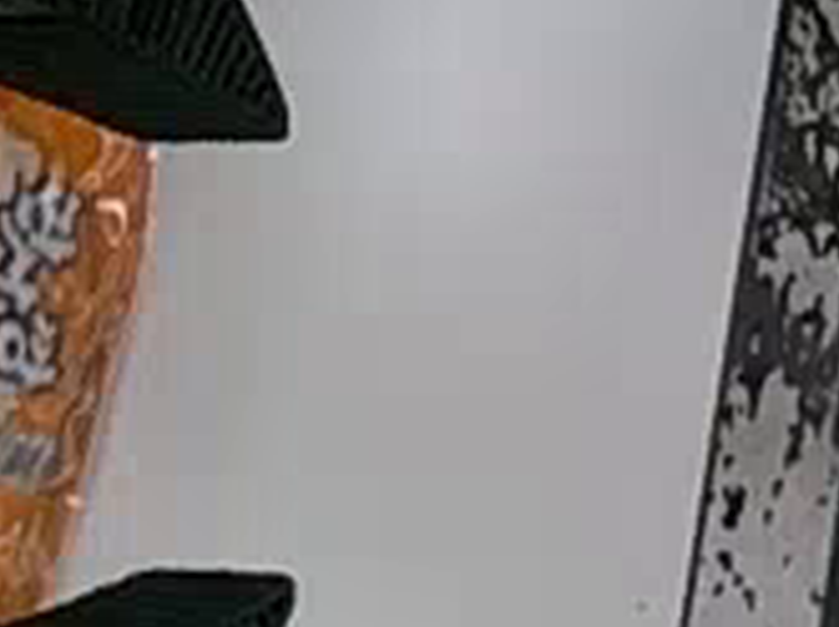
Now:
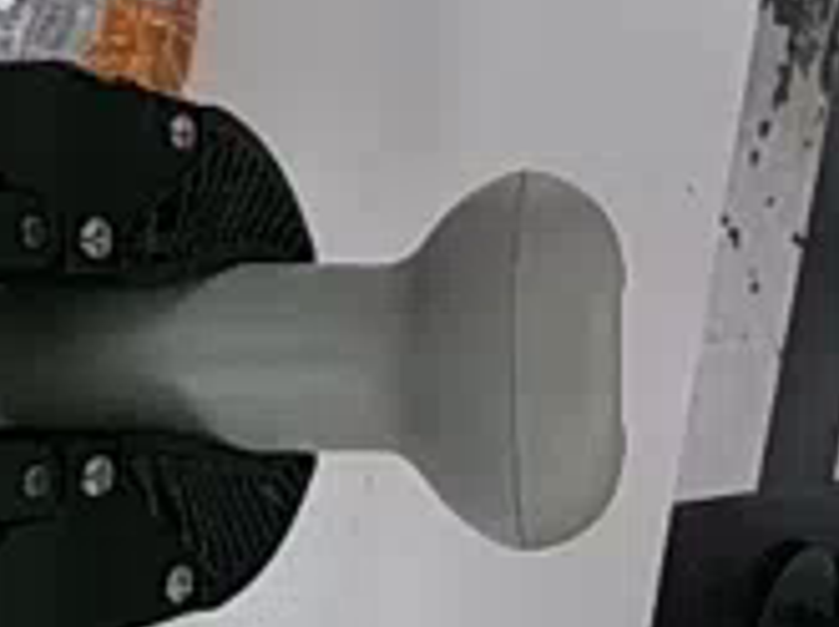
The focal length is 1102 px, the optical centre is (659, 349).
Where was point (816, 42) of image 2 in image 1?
[827, 402]
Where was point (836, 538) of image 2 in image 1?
out of view
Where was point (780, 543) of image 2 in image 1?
out of view
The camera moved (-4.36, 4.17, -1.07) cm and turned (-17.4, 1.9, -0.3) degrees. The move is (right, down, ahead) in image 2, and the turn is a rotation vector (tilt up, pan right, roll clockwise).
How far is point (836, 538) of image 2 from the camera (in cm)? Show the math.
Match in image 1: out of view, so can't triangulate
Depth ≈ 251.7 cm
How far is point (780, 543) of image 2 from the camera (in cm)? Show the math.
Match in image 1: out of view, so can't triangulate
Depth ≈ 231.4 cm
